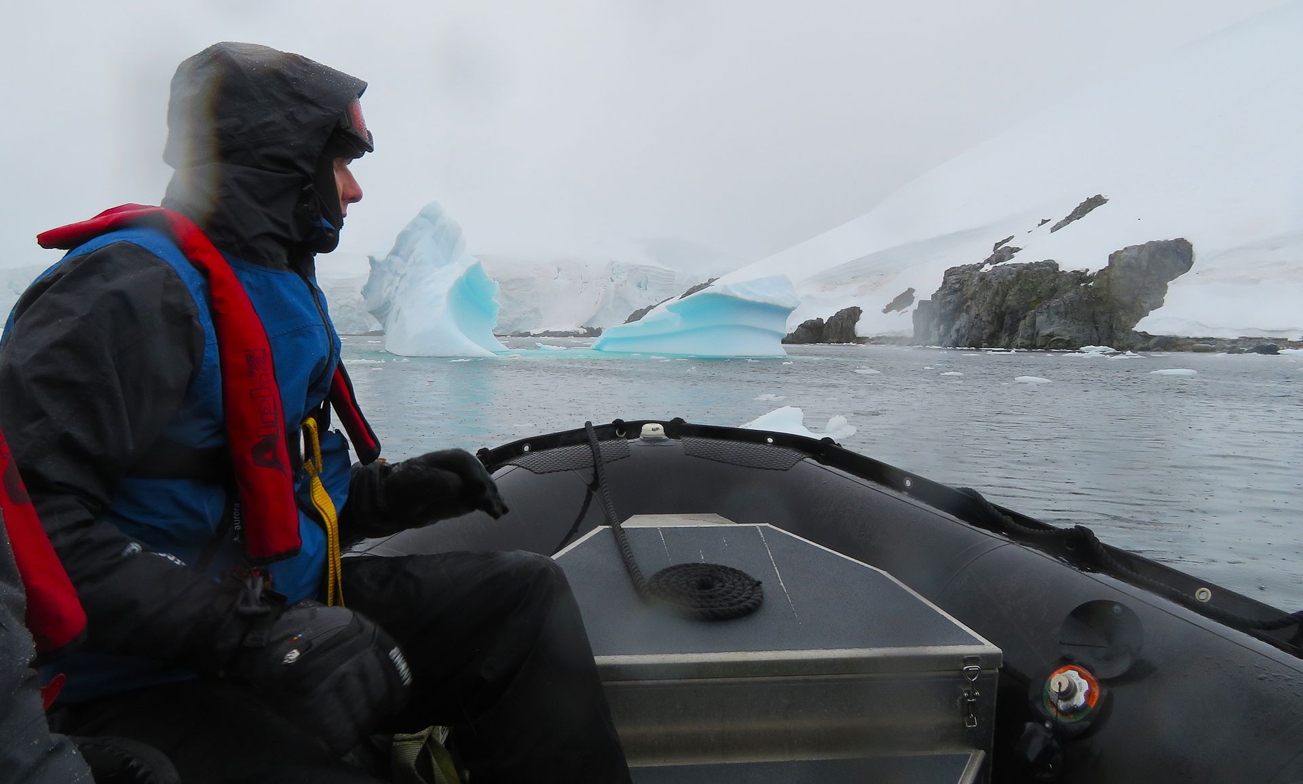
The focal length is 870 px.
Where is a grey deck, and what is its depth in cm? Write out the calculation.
Location: (788, 607)
Opposite edges: (566, 572), (995, 650)
Size in the image = √((995 - 566)² + (650 - 572)²) = 436 px
Real size ≈ 100.5 cm
Distance = focal length · real size / size in the image = 870 · 100.5 / 436 = 200.5 cm
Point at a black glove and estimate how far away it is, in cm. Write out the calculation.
Location: (327, 672)
Opposite edges: (246, 641), (406, 702)
Size in the image = √((406 - 246)² + (702 - 641)²) = 171 px
Real size ≈ 25.5 cm
Distance = focal length · real size / size in the image = 870 · 25.5 / 171 = 129.7 cm
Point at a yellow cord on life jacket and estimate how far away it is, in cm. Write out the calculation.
Location: (325, 515)
Opposite edges: (308, 417), (341, 605)
Size in the image = √((341 - 308)² + (605 - 417)²) = 191 px
Real size ≈ 34.7 cm
Distance = focal length · real size / size in the image = 870 · 34.7 / 191 = 158.1 cm
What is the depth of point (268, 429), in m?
1.362
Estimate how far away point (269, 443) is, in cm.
136.7
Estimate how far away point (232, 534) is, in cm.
139.4
